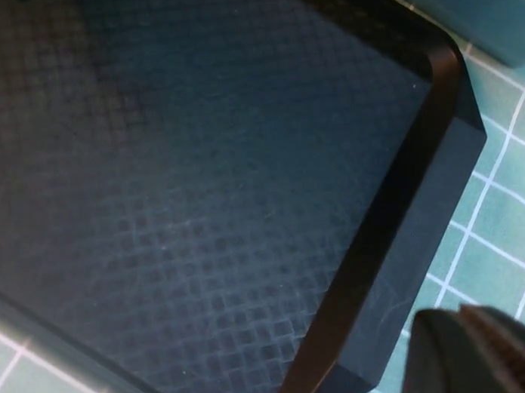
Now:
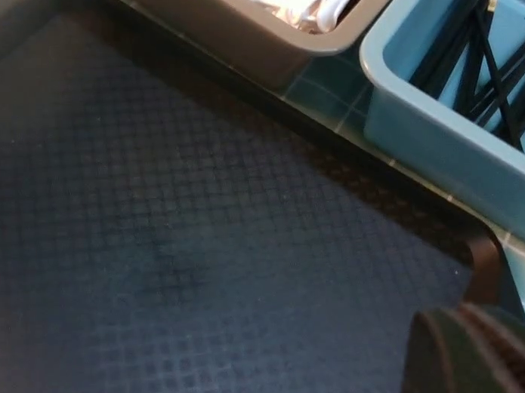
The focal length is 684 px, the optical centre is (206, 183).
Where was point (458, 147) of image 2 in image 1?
out of view
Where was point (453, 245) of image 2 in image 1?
[412, 57]
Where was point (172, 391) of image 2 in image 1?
[120, 214]
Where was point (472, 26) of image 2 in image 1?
out of view
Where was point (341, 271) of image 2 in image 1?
[295, 89]
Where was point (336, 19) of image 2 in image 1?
out of view
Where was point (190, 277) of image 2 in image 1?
[136, 98]
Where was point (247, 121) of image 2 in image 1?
out of view
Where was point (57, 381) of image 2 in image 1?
out of view
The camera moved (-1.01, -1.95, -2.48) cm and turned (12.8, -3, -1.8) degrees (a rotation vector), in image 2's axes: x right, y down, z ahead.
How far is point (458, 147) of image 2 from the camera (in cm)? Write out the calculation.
Same point in image 1: out of view, so can't triangulate
Depth by eye ≈ 44.1 cm
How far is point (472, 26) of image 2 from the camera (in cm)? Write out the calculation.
Same point in image 1: out of view, so can't triangulate
Depth by eye ≈ 55.5 cm
